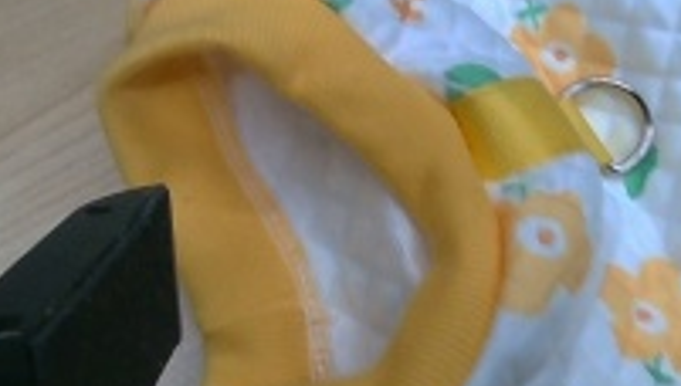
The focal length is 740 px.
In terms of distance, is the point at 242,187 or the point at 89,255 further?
the point at 242,187

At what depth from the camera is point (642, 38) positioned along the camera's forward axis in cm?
17.5

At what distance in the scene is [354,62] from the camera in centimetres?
15.0

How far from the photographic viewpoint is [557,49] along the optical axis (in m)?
0.187

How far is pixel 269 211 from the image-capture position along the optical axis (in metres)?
0.160

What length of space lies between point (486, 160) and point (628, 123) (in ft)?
0.174

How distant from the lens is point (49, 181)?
0.607ft

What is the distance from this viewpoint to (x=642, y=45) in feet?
0.576

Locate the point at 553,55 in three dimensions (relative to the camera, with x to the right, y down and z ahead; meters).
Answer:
(0.055, -0.036, 0.188)

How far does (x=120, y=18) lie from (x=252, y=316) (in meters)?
0.104

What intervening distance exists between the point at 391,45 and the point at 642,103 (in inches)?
2.64

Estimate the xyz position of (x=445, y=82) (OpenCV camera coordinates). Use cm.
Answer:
(2.2, -2.3, 15.2)

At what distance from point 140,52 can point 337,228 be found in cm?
5.3

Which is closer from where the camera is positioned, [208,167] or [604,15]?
[208,167]

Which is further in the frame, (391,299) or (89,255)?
(391,299)

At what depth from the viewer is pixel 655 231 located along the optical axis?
0.169 m

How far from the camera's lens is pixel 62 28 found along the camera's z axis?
0.206m
